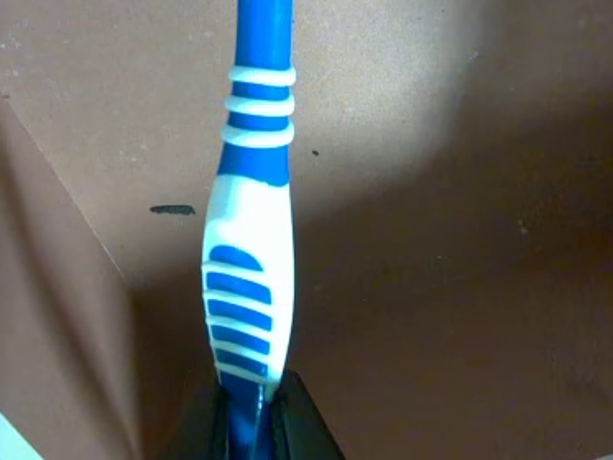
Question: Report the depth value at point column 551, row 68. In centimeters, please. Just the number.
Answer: 16.8

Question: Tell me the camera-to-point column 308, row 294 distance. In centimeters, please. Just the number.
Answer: 20.0

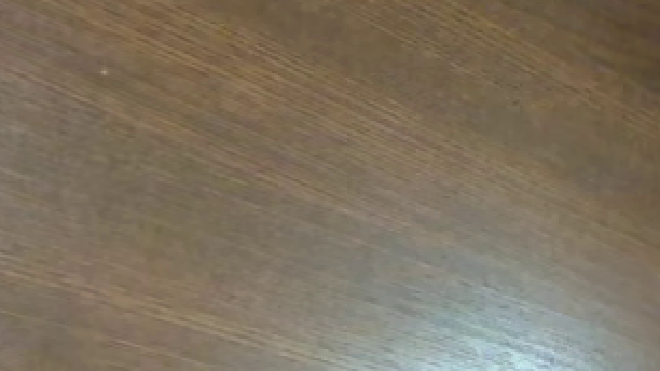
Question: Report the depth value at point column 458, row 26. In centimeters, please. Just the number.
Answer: 27.5

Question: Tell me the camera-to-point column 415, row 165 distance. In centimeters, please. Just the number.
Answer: 28.9

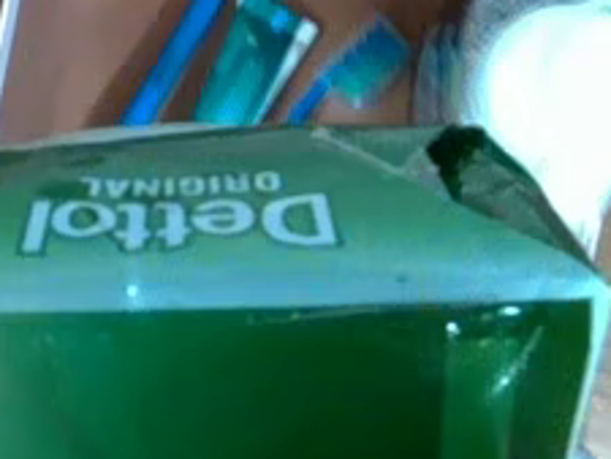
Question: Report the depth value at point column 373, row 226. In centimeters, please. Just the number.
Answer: 6.2

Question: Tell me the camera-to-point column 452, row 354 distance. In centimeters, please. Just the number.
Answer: 5.7

